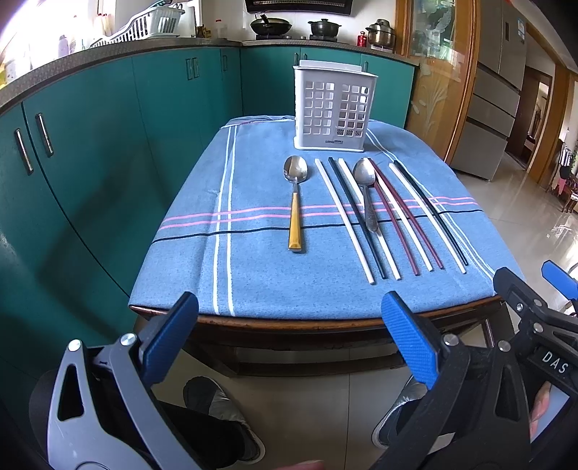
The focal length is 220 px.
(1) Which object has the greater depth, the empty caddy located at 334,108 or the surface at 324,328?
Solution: the empty caddy located at 334,108
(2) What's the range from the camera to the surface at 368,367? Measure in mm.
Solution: 501 mm
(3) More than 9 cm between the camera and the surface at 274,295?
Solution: yes
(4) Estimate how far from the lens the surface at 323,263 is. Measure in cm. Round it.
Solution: 22 cm
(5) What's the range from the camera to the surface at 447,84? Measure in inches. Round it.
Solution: 33 in
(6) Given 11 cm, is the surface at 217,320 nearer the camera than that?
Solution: no
